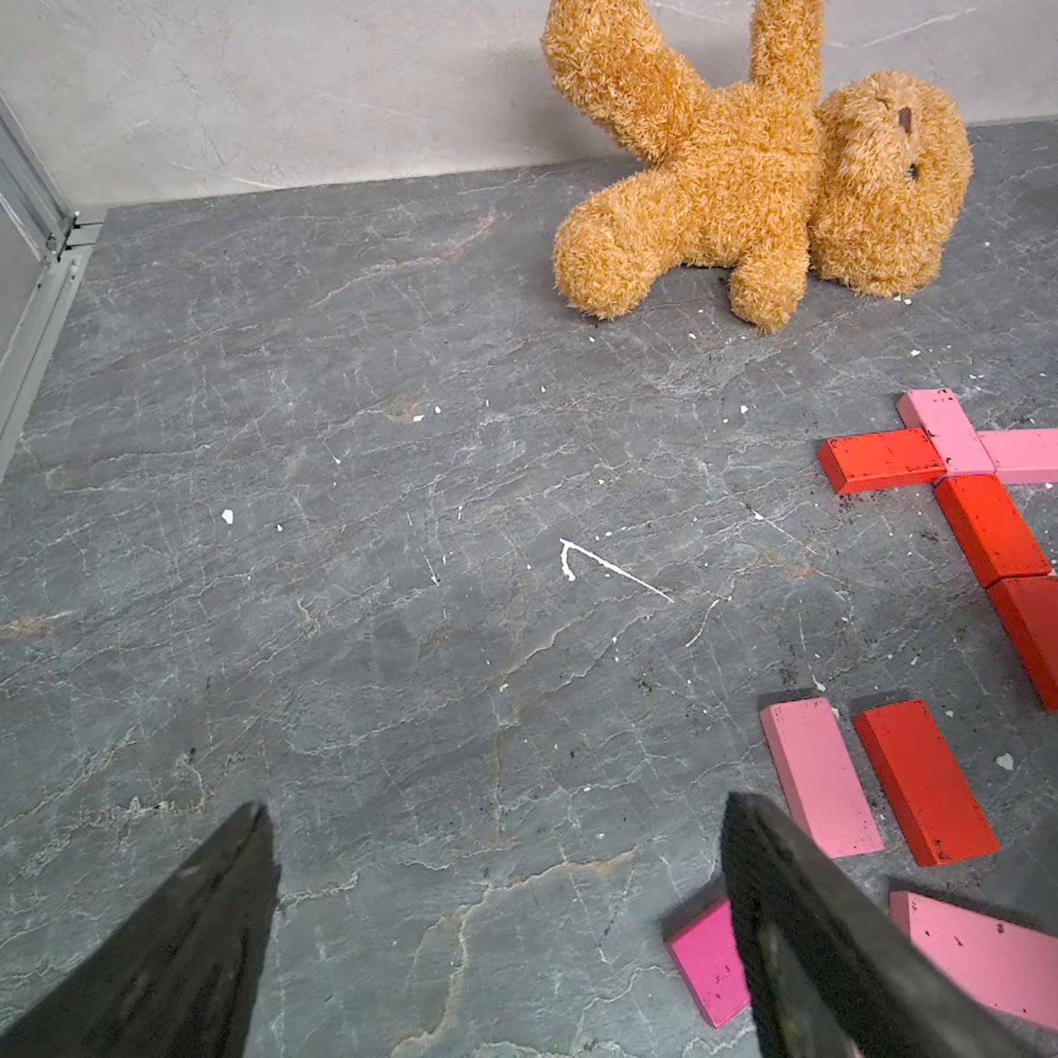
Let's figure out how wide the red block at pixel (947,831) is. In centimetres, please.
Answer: 3.4 centimetres
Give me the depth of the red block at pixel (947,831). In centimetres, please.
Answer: 24.8 centimetres
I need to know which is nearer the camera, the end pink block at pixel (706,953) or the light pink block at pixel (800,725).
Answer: the end pink block
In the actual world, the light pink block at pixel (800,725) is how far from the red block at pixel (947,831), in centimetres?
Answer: 6.5 centimetres
